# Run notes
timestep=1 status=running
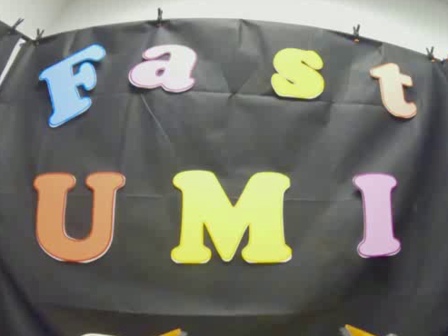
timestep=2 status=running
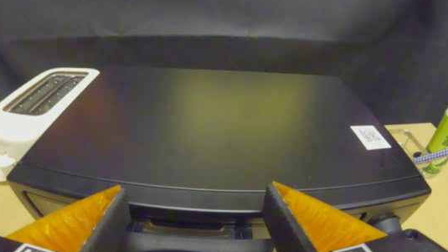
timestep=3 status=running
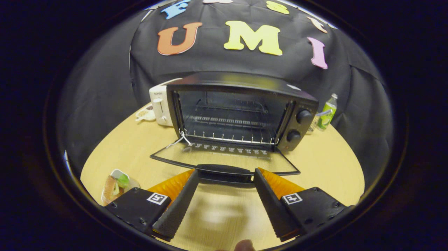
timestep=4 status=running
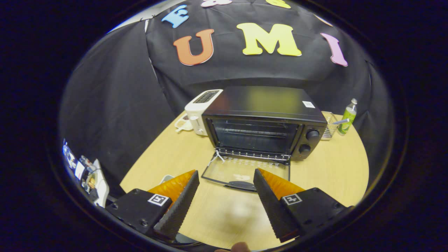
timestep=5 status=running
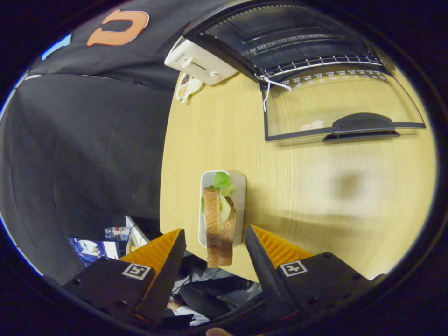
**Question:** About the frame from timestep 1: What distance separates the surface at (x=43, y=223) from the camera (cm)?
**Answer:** 79.5

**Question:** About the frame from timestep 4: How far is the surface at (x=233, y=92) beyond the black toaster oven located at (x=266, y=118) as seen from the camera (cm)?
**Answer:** 14.2

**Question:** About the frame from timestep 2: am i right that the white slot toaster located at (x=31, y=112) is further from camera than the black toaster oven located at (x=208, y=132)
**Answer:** yes

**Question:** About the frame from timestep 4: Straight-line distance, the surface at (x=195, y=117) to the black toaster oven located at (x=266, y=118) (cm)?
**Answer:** 27.6

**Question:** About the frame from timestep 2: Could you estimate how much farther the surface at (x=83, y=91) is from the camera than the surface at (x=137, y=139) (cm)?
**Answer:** 5.7

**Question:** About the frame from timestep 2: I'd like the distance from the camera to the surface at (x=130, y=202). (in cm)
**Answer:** 15.0

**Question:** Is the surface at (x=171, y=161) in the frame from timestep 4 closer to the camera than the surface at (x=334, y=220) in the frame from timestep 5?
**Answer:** no

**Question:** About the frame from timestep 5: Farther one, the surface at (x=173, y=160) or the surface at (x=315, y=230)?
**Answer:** surface at (x=173, y=160)

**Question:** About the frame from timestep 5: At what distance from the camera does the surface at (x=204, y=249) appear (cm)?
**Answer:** 30.4

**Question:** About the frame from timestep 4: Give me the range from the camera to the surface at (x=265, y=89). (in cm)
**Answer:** 37.4

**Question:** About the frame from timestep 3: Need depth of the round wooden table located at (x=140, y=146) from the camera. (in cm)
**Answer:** 28.7

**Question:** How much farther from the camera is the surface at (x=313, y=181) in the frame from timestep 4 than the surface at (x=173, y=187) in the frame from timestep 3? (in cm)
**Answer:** 14.8

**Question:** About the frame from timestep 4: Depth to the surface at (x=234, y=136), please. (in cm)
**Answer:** 42.1

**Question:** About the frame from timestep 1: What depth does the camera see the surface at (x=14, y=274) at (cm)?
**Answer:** 71.8

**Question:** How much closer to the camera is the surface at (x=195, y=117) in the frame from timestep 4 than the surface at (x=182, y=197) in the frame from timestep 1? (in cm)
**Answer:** 44.3

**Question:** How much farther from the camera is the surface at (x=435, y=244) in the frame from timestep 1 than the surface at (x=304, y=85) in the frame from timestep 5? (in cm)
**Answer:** 61.7

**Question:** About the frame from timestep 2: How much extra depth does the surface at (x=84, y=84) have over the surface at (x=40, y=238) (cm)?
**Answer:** 25.3

